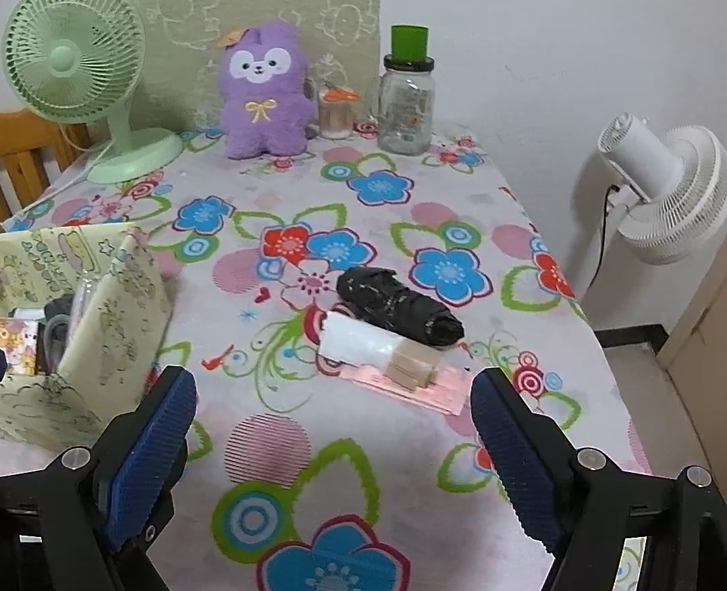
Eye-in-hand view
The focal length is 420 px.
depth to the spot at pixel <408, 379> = 0.29 m
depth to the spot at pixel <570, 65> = 0.62 m
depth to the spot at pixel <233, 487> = 0.24 m
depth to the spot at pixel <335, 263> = 0.40 m
